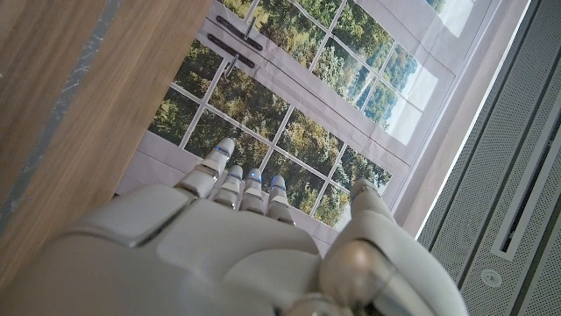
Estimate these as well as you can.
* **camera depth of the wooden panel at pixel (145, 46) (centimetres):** 30
